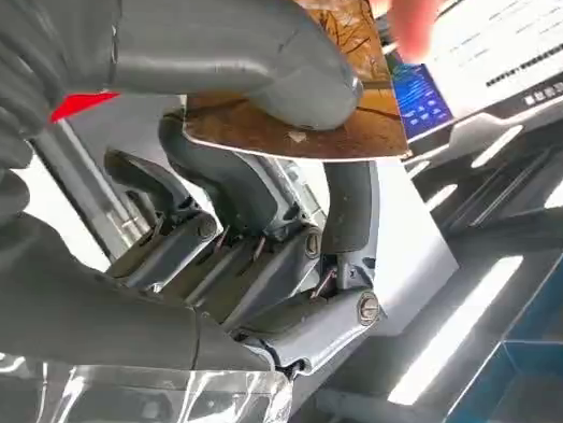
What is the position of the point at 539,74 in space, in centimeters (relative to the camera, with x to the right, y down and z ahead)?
(317.3, -168.4, 530.9)

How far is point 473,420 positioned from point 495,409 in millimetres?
170

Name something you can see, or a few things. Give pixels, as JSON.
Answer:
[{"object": "card", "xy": [301, 144]}]

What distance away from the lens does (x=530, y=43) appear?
5.249 meters

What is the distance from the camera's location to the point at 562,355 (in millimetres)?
1980

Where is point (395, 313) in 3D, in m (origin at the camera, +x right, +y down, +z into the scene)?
(0.863, 0.766, 3.420)

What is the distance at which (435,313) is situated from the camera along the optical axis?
3.350 metres

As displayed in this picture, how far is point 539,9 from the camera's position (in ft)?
16.799

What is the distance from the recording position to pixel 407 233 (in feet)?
11.708

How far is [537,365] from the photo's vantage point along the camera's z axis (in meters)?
2.098

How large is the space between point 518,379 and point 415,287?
136.7 centimetres

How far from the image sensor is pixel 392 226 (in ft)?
11.506

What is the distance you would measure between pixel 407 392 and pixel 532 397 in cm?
72.1

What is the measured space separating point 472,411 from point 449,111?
16.100ft

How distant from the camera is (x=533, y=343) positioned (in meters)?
2.072
